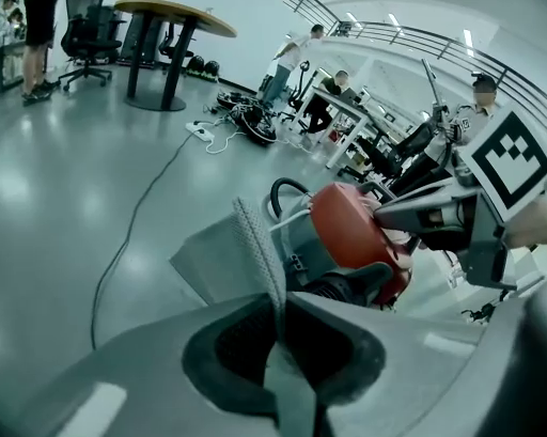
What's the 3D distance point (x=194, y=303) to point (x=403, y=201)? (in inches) about 20.1 in
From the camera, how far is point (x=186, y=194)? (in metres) about 0.612 m
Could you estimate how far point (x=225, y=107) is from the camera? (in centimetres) about 154.8 cm
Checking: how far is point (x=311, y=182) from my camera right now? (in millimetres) about 1254 mm
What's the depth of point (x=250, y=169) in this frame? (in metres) about 0.953 m
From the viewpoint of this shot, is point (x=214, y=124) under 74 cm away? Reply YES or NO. NO
